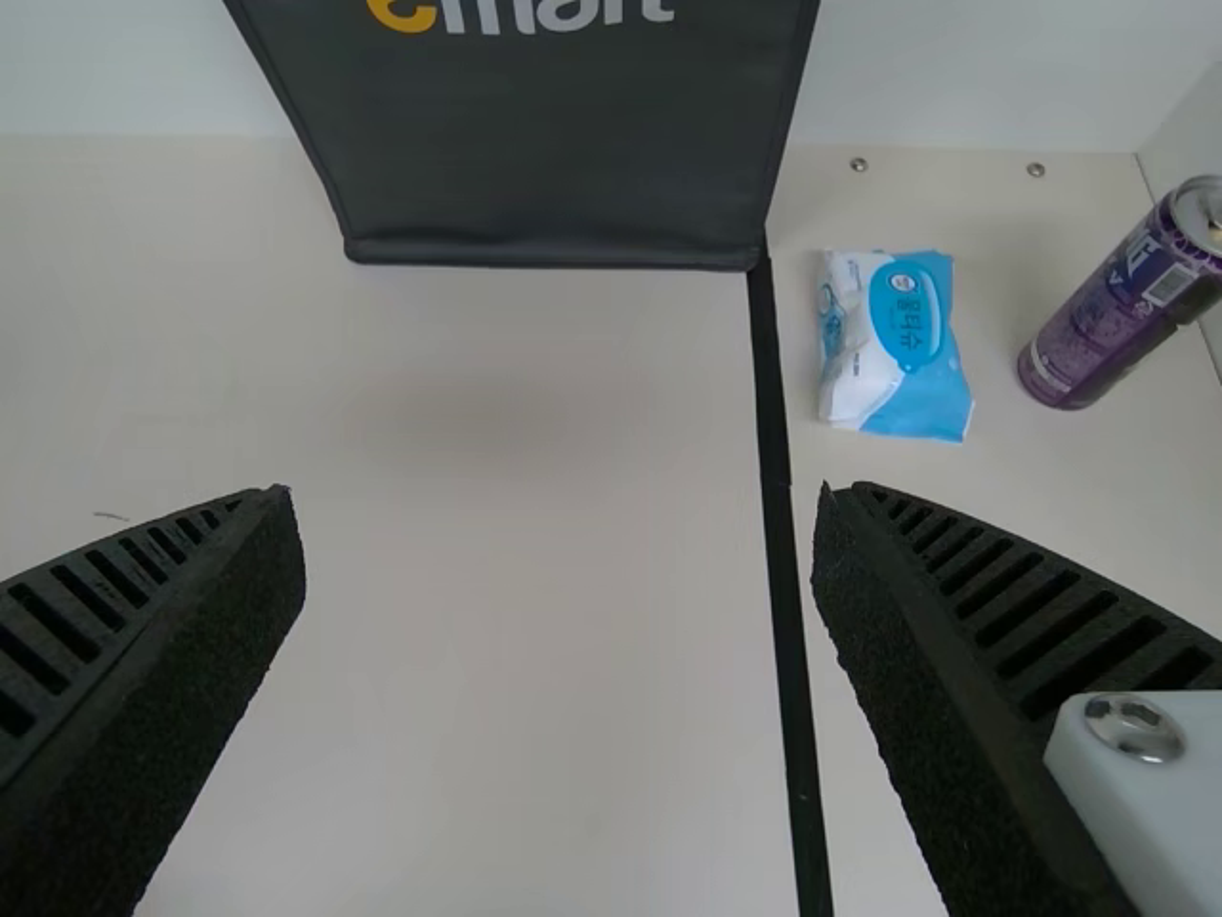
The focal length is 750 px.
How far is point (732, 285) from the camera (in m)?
0.539
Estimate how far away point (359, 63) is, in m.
0.405
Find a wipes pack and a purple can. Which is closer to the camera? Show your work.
Wipes pack: at (892, 346), depth ≈ 45.3 cm
Purple can: at (1127, 298), depth ≈ 40.5 cm
Comparison: 40.5 < 45.3
Closer: purple can
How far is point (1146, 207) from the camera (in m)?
0.579
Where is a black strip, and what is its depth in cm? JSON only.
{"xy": [783, 554], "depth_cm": 45.4}
